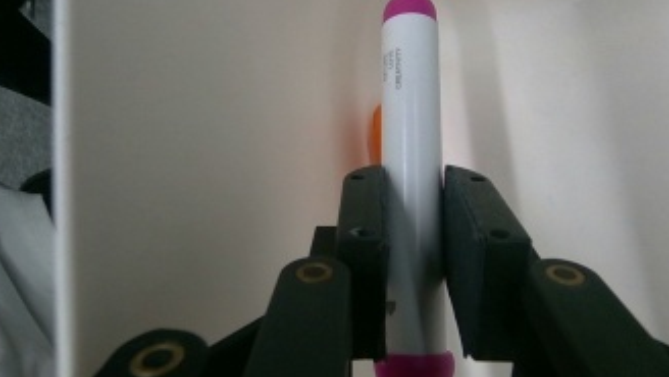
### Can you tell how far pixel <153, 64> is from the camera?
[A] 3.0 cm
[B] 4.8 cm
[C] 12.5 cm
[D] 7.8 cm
[D] 7.8 cm

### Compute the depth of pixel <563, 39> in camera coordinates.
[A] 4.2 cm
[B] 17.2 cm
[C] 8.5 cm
[B] 17.2 cm

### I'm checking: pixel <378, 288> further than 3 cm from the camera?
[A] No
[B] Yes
[B] Yes

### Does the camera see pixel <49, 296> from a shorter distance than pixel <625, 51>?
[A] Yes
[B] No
[B] No

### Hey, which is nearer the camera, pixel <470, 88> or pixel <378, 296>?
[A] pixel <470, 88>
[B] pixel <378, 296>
[B] pixel <378, 296>

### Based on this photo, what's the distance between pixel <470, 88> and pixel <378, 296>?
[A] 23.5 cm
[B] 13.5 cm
[B] 13.5 cm

